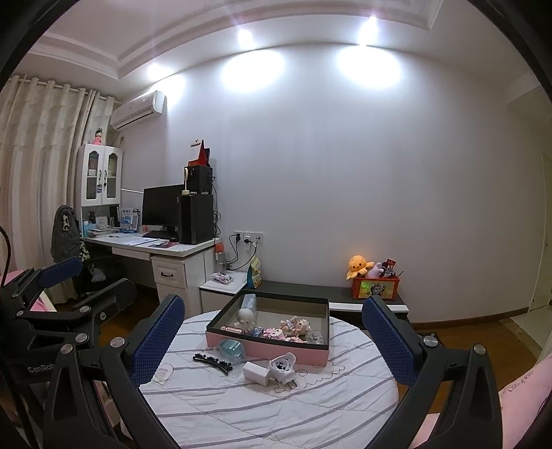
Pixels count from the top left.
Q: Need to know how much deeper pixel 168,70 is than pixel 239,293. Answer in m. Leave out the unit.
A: 0.94
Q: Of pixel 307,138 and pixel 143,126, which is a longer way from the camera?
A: pixel 143,126
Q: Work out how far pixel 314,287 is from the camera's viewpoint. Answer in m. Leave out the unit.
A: 1.54
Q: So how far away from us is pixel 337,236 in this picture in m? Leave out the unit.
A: 1.49
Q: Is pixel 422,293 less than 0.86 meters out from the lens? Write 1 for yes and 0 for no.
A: 0
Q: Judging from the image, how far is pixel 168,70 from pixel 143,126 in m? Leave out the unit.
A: 0.70
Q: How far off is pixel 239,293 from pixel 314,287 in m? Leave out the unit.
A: 1.03
